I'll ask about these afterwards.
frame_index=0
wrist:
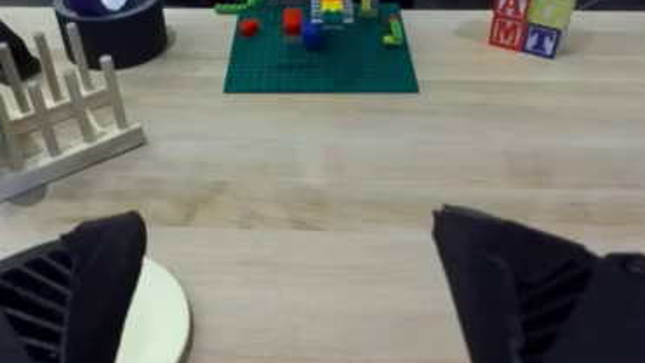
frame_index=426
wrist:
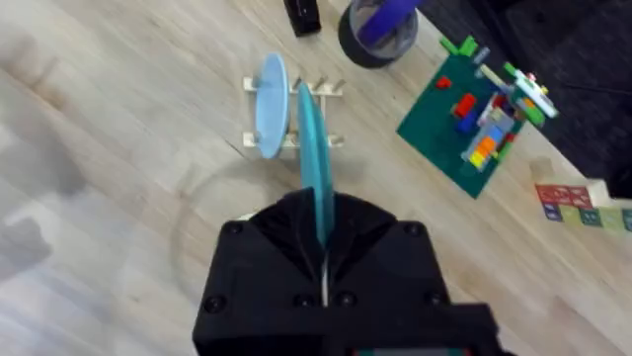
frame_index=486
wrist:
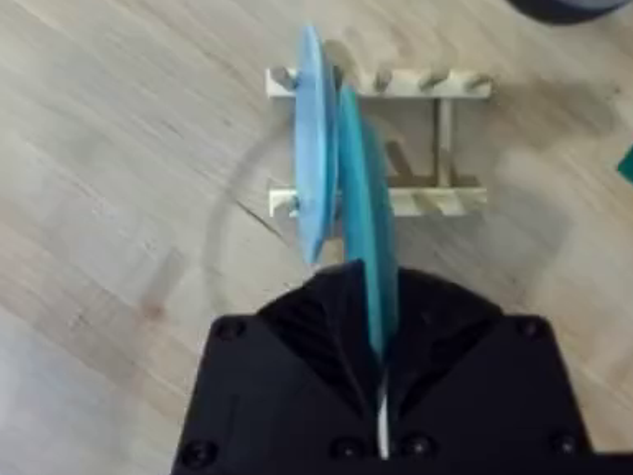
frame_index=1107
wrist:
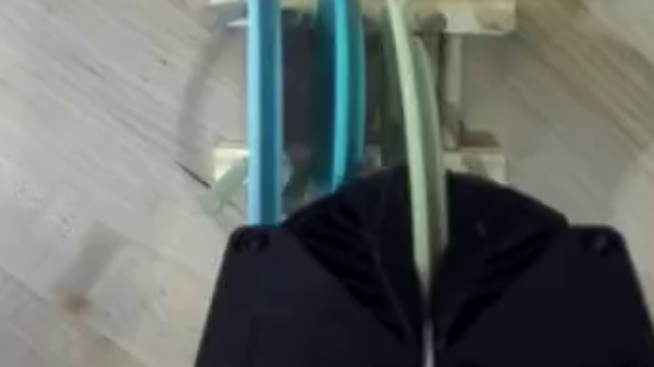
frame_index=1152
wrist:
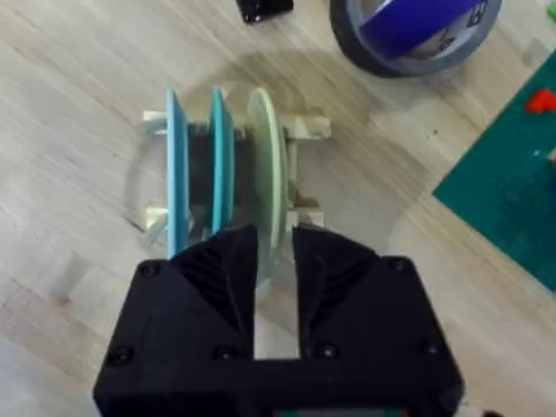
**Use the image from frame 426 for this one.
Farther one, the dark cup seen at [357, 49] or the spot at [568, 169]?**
The spot at [568, 169].

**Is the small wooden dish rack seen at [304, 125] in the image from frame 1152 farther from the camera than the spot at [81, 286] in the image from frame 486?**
No.

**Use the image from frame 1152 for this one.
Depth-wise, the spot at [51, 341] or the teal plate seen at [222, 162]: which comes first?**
The teal plate seen at [222, 162].

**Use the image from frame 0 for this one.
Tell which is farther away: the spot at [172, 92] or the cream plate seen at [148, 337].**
The spot at [172, 92].

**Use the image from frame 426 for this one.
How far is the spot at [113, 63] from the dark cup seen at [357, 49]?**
Around 29.1 cm.

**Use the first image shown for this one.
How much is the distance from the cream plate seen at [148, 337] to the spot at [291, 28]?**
Around 32.8 cm.

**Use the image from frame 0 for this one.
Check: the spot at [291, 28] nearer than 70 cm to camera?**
Yes.

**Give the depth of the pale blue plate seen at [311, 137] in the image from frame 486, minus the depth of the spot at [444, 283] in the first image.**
-10.3 cm.

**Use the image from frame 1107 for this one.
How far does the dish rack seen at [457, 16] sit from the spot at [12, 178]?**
Around 21.0 cm.

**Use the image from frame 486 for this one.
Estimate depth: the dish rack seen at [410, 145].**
Around 35.3 cm.

